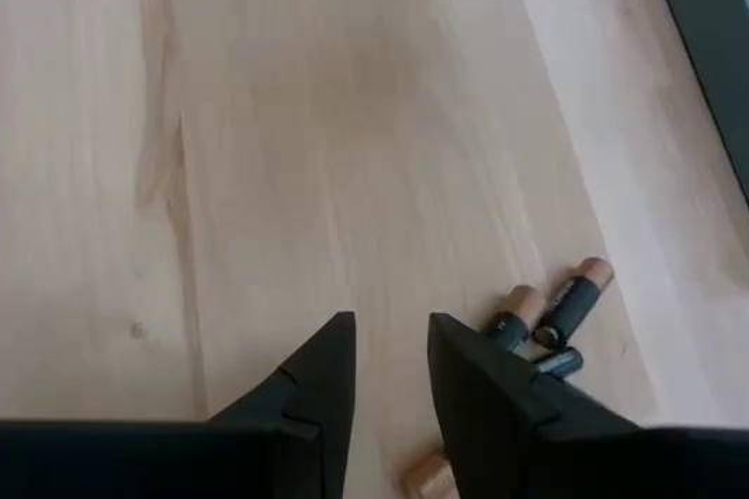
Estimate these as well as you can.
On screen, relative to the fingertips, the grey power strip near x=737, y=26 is higher.
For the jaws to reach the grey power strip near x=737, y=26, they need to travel 9.9 inches to the right, 3.5 inches up and 9.7 inches forward.
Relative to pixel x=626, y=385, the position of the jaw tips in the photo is higher.
